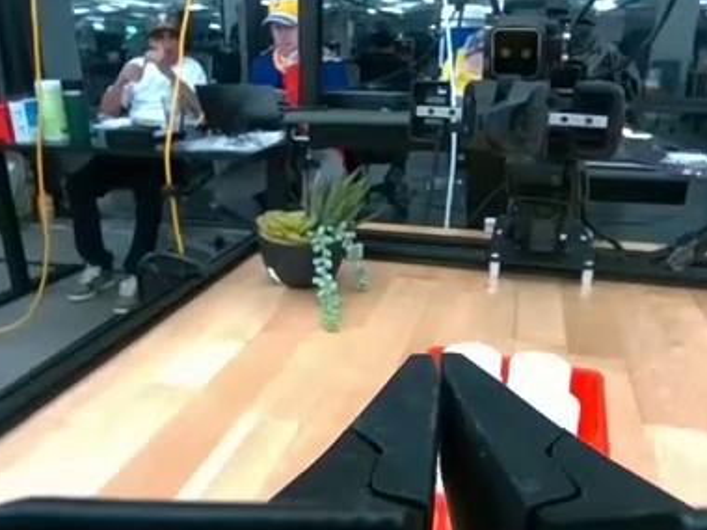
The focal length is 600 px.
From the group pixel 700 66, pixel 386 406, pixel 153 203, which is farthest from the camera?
pixel 700 66

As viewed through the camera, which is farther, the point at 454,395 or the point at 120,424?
the point at 120,424

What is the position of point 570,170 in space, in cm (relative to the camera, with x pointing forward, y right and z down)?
(67.0, 24.2, -10.6)

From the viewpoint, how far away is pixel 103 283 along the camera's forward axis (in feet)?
9.37

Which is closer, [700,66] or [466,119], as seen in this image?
[466,119]

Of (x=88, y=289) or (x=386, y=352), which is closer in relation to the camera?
(x=386, y=352)

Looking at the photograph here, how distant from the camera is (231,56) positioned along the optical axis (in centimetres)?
343.6

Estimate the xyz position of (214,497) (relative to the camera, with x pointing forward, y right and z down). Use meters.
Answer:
(0.364, -0.084, 0.141)

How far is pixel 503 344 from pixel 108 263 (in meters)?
2.74

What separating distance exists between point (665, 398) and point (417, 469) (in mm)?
467

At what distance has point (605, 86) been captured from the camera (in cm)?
52.9

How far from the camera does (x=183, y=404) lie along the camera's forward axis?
1.493 ft

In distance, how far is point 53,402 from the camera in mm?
453

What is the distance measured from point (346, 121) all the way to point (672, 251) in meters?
0.62

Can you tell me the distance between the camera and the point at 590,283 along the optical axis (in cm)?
69.0

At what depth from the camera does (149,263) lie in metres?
0.68

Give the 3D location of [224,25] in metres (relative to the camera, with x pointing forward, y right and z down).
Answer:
(3.400, -0.723, -1.343)

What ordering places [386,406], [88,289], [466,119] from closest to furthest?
[386,406]
[466,119]
[88,289]

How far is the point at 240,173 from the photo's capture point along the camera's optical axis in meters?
2.89

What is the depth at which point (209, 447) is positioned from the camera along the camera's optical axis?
405 mm

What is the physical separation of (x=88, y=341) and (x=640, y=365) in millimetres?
473

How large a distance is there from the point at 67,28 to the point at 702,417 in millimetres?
4000

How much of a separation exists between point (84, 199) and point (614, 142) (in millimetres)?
2706
